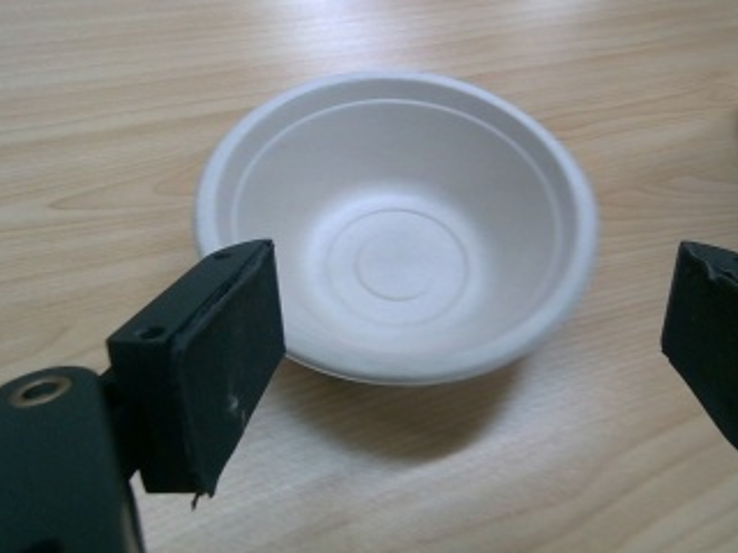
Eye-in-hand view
I'd like to know the width of the bowl at (413, 192).
Options: 10 inches | 19 inches | 5 inches | 3 inches
5 inches

Give me the range from the camera to the bowl at (413, 192).
Options: 4 inches | 6 inches | 9 inches | 13 inches
9 inches

